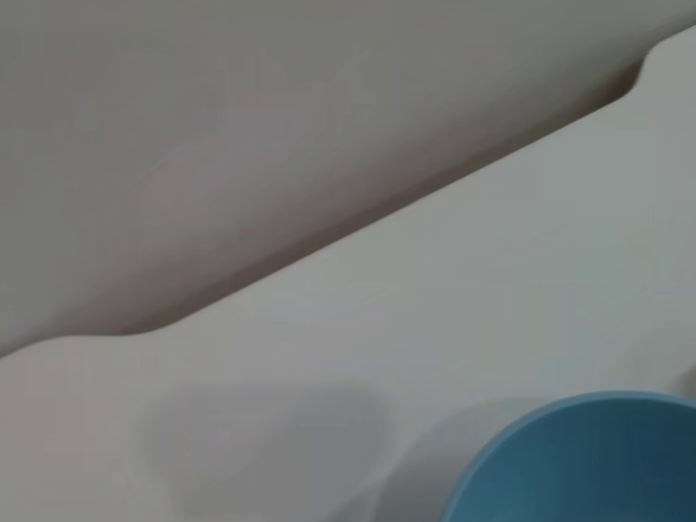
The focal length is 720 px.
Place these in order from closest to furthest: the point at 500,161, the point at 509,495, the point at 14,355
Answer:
the point at 509,495 < the point at 14,355 < the point at 500,161

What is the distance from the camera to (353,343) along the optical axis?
0.352m

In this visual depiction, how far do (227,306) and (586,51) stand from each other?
273 millimetres

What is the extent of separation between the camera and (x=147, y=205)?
326mm

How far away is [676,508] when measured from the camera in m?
0.281

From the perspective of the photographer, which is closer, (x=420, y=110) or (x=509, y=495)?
(x=509, y=495)

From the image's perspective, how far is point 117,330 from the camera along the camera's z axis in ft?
1.244

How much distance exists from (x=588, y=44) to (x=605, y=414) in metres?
0.266

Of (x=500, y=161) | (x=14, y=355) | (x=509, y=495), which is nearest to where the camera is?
(x=509, y=495)

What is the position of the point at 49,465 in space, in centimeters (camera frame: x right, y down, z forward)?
(-13.0, 8.9, 31.5)

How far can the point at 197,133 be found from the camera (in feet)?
1.021

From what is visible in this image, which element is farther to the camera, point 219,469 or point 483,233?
point 483,233

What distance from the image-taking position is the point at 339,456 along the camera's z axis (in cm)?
31.9

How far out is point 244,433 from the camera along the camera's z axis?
324mm

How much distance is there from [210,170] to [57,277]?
0.084m

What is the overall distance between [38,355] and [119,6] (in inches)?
6.97

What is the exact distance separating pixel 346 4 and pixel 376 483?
0.205 metres

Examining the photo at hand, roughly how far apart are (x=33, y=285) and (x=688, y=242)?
33.0 cm

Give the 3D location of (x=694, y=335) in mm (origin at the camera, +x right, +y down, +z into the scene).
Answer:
(170, 36, 360)

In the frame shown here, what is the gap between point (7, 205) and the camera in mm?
284

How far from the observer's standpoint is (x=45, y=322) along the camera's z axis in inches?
13.63

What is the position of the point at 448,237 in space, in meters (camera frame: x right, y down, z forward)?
(0.054, -0.013, 0.391)
